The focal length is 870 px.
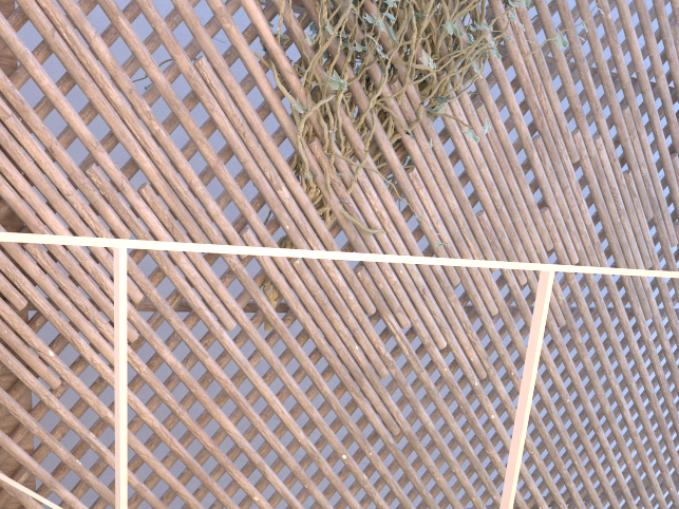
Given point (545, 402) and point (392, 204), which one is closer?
point (392, 204)

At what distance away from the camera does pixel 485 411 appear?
10.7 ft

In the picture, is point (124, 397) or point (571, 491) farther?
point (571, 491)

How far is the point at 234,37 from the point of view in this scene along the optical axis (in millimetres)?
2530

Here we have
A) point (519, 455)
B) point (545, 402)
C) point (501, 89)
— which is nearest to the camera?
point (519, 455)

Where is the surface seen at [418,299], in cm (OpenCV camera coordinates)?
(26, 14, 298)

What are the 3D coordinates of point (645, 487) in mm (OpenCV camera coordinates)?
(1454, 1050, 4127)

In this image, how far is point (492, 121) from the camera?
313 centimetres

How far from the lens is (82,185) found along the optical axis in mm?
2281

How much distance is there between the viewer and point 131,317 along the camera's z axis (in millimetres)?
2366

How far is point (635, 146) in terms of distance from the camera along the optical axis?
357 cm

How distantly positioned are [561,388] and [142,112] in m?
1.92

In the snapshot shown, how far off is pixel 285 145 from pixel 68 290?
2117 millimetres

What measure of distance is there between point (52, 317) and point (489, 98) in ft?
5.12

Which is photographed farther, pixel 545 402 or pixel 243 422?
pixel 243 422

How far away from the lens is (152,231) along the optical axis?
241cm

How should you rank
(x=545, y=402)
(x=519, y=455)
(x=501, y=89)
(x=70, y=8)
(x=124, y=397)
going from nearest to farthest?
1. (x=124, y=397)
2. (x=519, y=455)
3. (x=70, y=8)
4. (x=501, y=89)
5. (x=545, y=402)

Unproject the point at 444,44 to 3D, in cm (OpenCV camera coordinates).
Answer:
(29, -55, 296)

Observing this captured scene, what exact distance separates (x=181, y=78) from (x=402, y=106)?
1409 mm

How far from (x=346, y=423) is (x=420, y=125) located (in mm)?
896

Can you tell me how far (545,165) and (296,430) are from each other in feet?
4.13

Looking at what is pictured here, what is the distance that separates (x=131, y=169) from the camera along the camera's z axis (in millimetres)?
2420

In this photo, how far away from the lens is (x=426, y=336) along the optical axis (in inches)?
119
